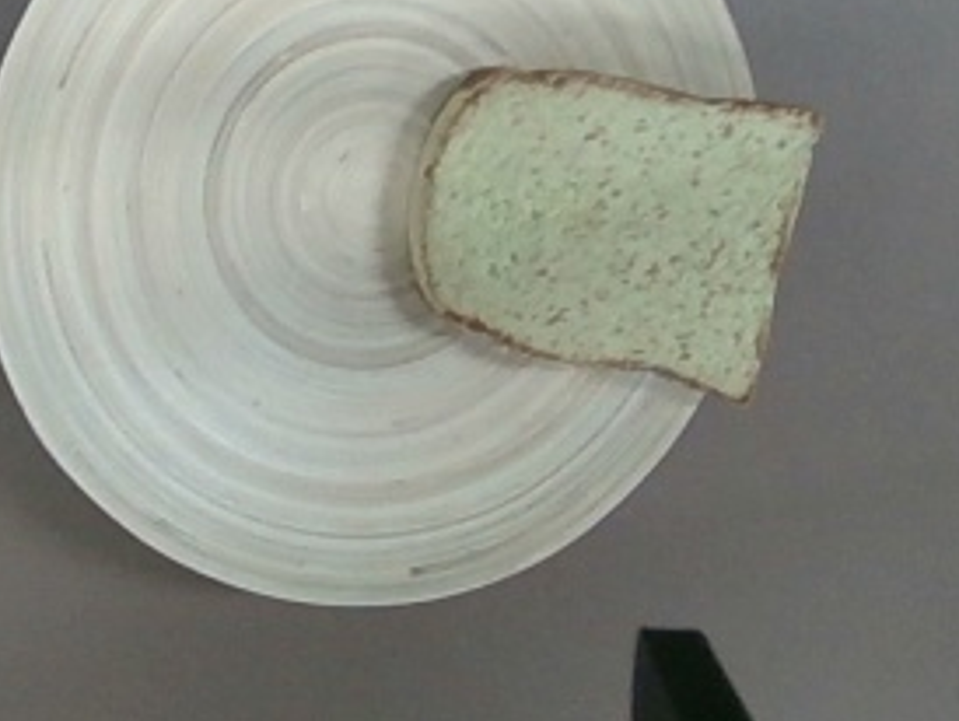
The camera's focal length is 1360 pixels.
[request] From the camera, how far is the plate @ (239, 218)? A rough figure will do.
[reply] 50 centimeters.
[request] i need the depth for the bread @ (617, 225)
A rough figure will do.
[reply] 51 centimeters.
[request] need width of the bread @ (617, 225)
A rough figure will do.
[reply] 14 centimeters.
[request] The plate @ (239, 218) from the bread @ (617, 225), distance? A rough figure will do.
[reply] 14 centimeters.
